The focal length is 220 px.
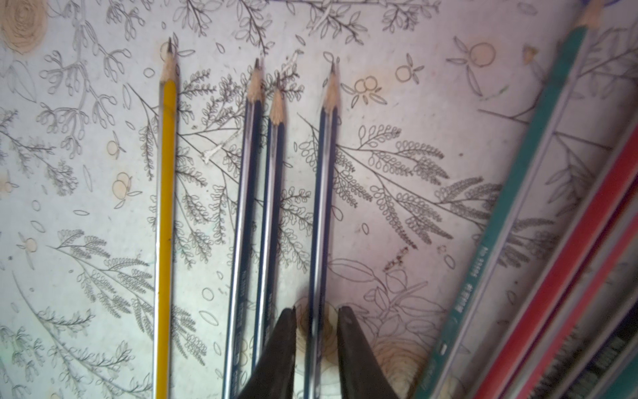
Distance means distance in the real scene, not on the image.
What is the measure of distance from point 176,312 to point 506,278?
15.0cm

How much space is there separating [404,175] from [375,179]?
1.1 cm

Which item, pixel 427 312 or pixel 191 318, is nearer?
pixel 427 312

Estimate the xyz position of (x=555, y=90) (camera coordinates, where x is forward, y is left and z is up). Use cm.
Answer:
(7.4, -8.0, 3.3)

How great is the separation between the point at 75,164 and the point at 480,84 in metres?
0.197

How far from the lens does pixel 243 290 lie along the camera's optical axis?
0.335ft

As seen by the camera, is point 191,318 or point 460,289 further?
point 191,318

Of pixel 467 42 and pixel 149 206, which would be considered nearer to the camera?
pixel 467 42

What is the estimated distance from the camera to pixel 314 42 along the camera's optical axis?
94 mm

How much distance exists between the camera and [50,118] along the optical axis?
0.123 m

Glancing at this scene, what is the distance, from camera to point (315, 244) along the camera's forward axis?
0.095 m

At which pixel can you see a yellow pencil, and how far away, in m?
[165,207], 0.106 m

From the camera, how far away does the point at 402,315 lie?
93 mm

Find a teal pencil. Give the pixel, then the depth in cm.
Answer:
(518,193), 7.8 cm

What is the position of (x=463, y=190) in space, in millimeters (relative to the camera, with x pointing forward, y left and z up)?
(86, -57, 2)

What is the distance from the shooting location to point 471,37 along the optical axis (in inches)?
3.25

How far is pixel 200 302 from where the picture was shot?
11.2cm

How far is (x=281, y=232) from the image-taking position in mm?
101

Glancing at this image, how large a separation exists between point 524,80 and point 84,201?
210 millimetres
